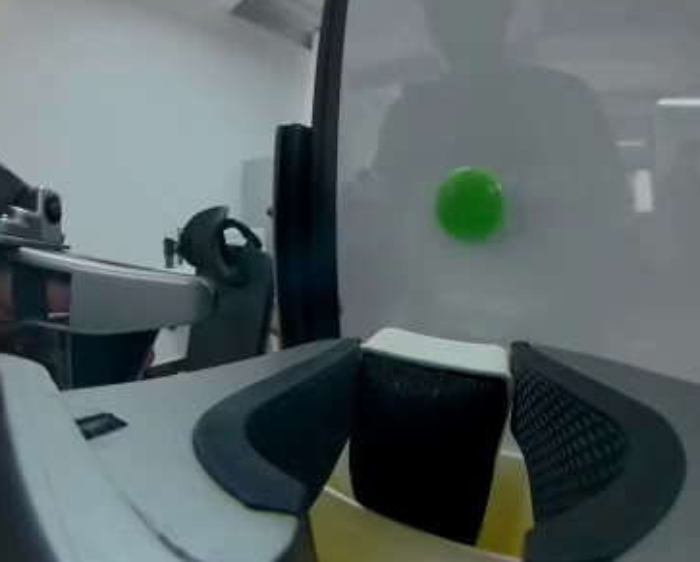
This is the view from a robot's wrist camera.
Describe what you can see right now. A gripper with dark, textured fingers has a black object with a white top between them, facing a glossy pale panel with a green round object on it and a person's reflection, with part of a room and some dark equipment to the left.
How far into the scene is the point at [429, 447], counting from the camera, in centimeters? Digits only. 10.2
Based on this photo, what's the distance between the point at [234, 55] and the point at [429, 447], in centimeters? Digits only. 305.3
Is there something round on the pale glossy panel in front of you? Yes, there is a round object on the panel.
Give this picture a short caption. Gripper facing a glossy board with a green dot
